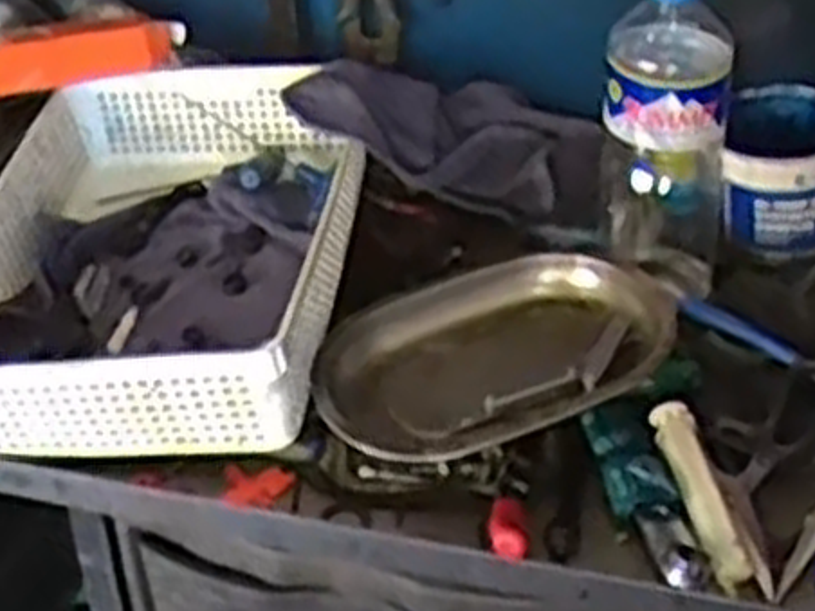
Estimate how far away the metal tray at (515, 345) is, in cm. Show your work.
Edge pixels: (318, 415), (670, 293)
Actual size ≈ 23.3 cm
Apparent size = sqrt((670 - 318)^2 + (415 - 293)^2) = 373 px
Focal length ≈ 1330 px
Depth = focal length * actual size / apparent size = 1330 * 23.3 / 373 = 83.1 cm
